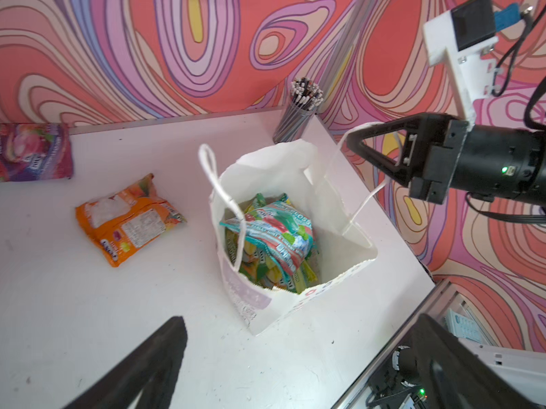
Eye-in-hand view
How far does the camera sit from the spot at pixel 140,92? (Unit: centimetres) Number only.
57.8
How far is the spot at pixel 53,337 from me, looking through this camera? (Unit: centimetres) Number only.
38.0
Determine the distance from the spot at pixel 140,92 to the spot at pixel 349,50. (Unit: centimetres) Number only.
62.2
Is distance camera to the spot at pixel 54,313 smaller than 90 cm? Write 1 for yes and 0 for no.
1
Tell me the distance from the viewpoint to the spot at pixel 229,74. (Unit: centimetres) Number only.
64.6
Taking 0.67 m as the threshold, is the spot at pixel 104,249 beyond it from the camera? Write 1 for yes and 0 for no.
0
